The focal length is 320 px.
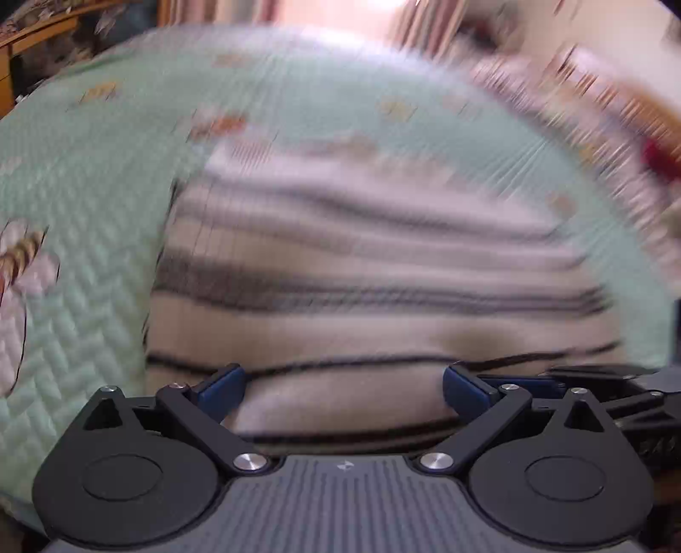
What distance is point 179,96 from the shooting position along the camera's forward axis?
1.256 feet

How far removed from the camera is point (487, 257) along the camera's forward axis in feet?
0.819

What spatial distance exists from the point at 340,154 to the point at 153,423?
0.295 metres

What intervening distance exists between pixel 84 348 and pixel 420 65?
4.652 ft

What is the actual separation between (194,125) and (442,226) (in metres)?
0.321

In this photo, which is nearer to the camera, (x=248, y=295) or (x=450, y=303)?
(x=248, y=295)

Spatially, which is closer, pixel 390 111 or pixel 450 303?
pixel 450 303

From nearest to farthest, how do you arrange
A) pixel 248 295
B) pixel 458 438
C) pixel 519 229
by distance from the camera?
pixel 458 438, pixel 248 295, pixel 519 229

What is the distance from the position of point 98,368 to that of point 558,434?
0.215 m

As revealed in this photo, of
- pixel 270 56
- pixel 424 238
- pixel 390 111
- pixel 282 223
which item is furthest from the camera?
pixel 270 56

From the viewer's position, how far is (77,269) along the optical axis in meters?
0.171

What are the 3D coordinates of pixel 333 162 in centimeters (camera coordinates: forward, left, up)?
(28.8, 1.1, 12.4)

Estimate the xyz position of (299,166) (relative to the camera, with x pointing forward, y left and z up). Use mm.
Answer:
(265, 41, 111)

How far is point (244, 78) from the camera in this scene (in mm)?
477

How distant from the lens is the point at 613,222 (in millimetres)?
545

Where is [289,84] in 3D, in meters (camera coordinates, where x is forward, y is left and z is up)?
(0.490, 0.102, 0.382)

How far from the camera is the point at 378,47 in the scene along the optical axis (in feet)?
3.695

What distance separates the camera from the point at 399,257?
21.8cm

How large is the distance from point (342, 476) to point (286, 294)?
0.123 metres

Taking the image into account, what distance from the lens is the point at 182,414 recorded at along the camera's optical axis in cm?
7.5

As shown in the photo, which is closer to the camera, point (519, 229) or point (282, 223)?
point (282, 223)

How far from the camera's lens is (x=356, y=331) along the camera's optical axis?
0.171 m

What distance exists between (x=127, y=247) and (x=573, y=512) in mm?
272
